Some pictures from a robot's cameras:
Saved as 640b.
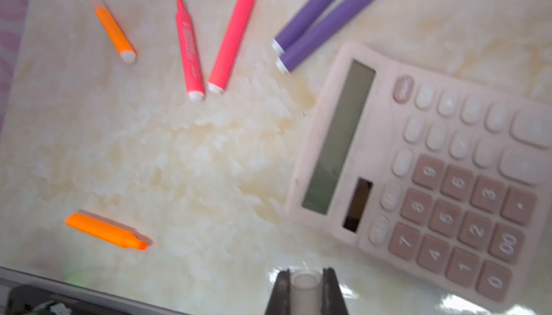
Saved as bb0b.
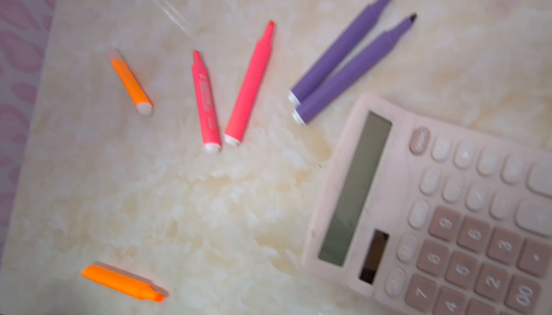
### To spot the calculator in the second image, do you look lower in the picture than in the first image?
Yes

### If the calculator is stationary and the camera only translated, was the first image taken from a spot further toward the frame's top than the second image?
No

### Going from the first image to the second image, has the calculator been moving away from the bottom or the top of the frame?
The top

